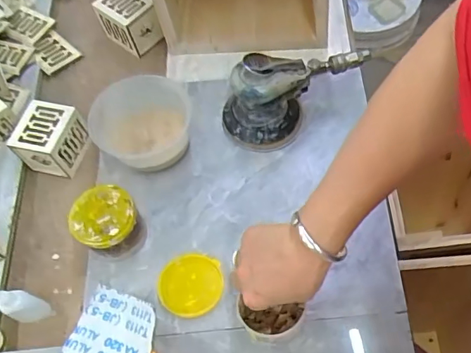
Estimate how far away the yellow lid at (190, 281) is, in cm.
60.4
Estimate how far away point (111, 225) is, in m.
0.574
